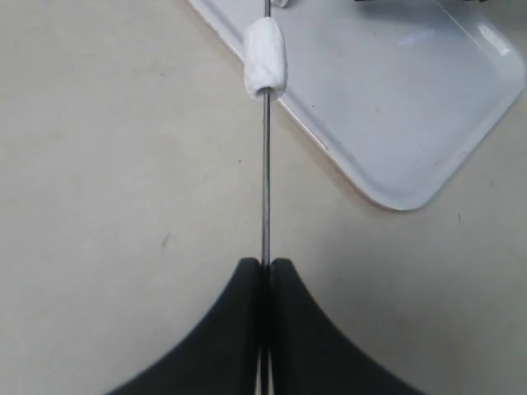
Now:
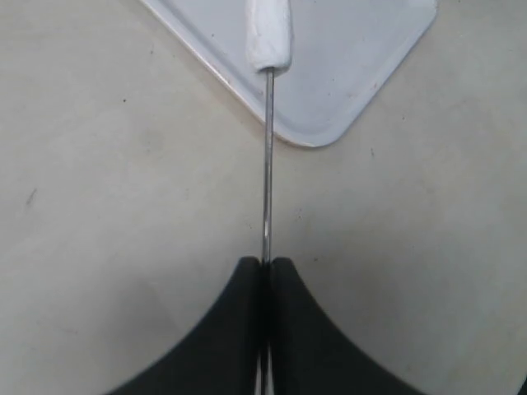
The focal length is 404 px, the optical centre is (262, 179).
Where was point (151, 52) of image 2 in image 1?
[262, 122]
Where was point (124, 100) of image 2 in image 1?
[240, 161]
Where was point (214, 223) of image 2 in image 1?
[308, 274]
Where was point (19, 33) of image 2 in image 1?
[164, 107]
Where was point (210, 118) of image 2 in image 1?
[308, 179]
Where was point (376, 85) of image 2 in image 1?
[464, 153]
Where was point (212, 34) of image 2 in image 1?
[313, 106]
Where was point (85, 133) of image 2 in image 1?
[207, 189]
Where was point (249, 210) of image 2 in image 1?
[340, 265]
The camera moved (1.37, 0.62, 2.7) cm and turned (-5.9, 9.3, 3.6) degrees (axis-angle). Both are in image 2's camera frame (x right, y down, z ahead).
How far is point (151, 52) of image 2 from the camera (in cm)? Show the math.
Match in image 1: (262, 122)
Lens distortion: small
Corrected for the turn = (262, 122) rotated by (5.9, -9.3, -3.6) degrees = (190, 80)
Parallax in x = 190 - 151 = 39 px
Pixels from centre = 190 - 262 = -72 px
Depth = (focal length × move right - pixels from centre × move ahead) / parallax = (404 × 1.37 - (-72) × 2.7) / 39 = (553.48 - (-194.4)) / 39 = 747.88 / 39 = 19.2 cm
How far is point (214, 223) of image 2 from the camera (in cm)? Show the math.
Match in image 1: (308, 274)
Lens distortion: small
Corrected for the turn = (308, 274) rotated by (5.9, -9.3, -3.6) degrees = (246, 230)
Parallax in x = 246 - 214 = 32 px
Pixels from centre = 246 - 262 = -16 px
Depth = (focal length × move right - pixels from centre × move ahead) / parallax = (404 × 1.37 - (-16) × 2.7) / 32 = (553.48 - (-43.2)) / 32 = 596.68 / 32 = 18.6 cm
